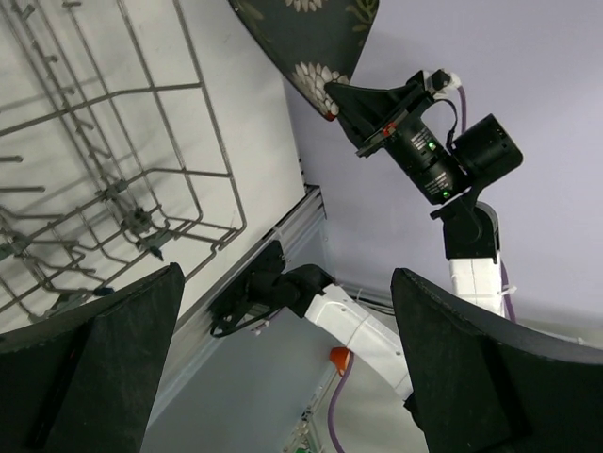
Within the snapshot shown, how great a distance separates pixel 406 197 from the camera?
75.7 centimetres

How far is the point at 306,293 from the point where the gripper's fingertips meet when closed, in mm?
441

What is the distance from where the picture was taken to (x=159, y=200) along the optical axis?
49.3 cm

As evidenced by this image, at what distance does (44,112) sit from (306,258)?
587 mm

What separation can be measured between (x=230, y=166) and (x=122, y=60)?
0.659 feet

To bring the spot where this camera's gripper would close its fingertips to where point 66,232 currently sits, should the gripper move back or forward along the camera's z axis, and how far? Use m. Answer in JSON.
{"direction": "forward", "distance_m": 0.242}

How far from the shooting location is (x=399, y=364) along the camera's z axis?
0.514m

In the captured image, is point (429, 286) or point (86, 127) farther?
point (86, 127)

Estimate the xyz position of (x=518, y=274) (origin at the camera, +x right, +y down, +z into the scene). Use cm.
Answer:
(43.7, 9.0, 73.2)

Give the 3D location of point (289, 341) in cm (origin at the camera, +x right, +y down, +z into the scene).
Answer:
(-2.4, 25.3, 83.4)

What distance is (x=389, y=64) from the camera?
2.050 feet

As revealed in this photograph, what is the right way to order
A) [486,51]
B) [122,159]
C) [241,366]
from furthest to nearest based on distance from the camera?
[241,366]
[486,51]
[122,159]

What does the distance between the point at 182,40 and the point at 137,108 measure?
120mm

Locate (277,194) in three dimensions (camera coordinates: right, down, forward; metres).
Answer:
(-0.044, -0.067, 0.724)

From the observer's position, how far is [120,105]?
0.428 metres

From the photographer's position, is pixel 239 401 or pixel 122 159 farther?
pixel 239 401

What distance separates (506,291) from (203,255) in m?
0.433

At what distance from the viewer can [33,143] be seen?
0.355m

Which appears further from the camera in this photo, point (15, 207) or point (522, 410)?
point (15, 207)

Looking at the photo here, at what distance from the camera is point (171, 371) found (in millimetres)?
547

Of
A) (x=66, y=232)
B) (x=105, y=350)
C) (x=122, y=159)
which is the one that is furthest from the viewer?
(x=122, y=159)

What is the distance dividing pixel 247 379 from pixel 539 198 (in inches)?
24.63

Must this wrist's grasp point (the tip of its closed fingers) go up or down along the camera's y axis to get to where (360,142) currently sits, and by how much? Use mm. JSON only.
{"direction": "up", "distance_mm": 123}

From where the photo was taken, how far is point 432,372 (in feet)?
0.338

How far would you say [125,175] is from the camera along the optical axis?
44.6cm

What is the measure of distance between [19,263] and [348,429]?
1.606 m

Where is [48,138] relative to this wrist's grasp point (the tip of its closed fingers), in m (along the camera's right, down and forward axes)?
(-0.246, -0.108, 0.216)
